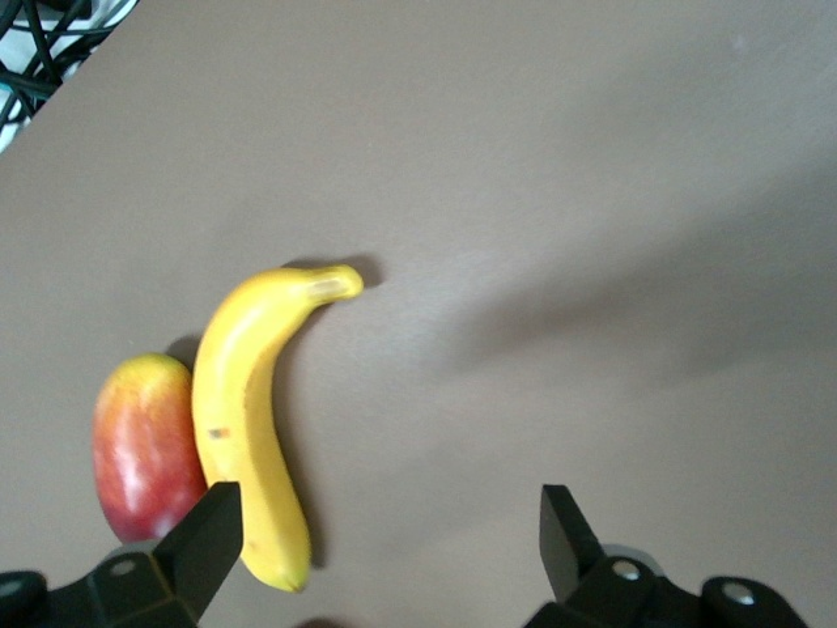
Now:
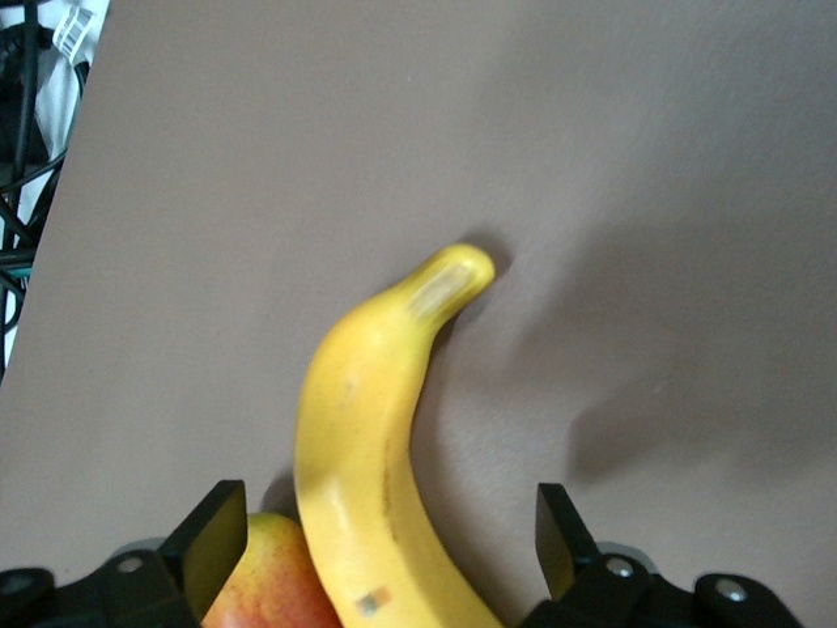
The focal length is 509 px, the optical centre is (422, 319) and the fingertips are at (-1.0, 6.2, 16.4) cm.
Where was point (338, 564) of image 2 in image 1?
[206, 406]
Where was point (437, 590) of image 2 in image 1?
[257, 442]
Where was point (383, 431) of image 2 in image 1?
[263, 347]
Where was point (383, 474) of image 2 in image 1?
[252, 370]
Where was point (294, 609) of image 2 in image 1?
[170, 420]
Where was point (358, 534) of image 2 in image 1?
[225, 396]
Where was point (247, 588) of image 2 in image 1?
[145, 396]
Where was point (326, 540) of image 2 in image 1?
[204, 391]
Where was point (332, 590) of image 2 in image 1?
[197, 418]
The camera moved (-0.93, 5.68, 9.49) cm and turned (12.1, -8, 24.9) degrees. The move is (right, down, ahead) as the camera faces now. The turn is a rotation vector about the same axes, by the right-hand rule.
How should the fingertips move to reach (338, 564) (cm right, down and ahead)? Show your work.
In image 1: (206, 406)
Lens distortion: small
Corrected for the turn = (206, 406) rotated by (-12.1, 8, -24.9) degrees = (352, 586)
Shift in y = 586 - 564 = 22 px
Pixels from centre = 586 - 319 = 267 px
Depth = (focal length * move down - pixels from centre * move ahead) / shift = (509 * 5.68 - 267 * 9.49) / 22 = (2891.12 - 2533.83) / 22 = 357.29 / 22 = 16.2 cm
Right of the camera = (x - centre x) * depth / focal length = (338 - 422) * 16.2 / 509 = -2.7 cm
Down from the camera = (y - centre y) * depth / focal length = (564 - 319) * 16.2 / 509 = 7.8 cm
From the fingertips = (right, down, depth) - fingertips = (-2.7, 7.8, 16.2) - (-1.0, 6.2, 16.4) = (-1.7, 1.6, -0.2) cm
Between the fingers? maybe
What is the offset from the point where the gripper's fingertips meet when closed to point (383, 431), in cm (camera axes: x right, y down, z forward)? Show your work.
In image 1: (263, 347)
Lens distortion: small
Corrected for the turn = (263, 347) rotated by (-12.1, 8, -24.9) degrees = (381, 503)
Shift in y = 503 - 431 = 72 px
Pixels from centre = 503 - 319 = 184 px
Depth = (focal length * move down - pixels from centre * move ahead) / shift = (509 * 5.68 - 184 * 9.49) / 72 = (2891.12 - 1746.16) / 72 = 1144.96 / 72 = 15.9 cm
Right of the camera = (x - centre x) * depth / focal length = (383 - 422) * 15.9 / 509 = -1.2 cm
Down from the camera = (y - centre y) * depth / focal length = (431 - 319) * 15.9 / 509 = 3.5 cm
From the fingertips = (right, down, depth) - fingertips = (-1.2, 3.5, 15.9) - (-1.0, 6.2, 16.4) = (-0.2, -2.7, -0.5) cm
Between the fingers? no
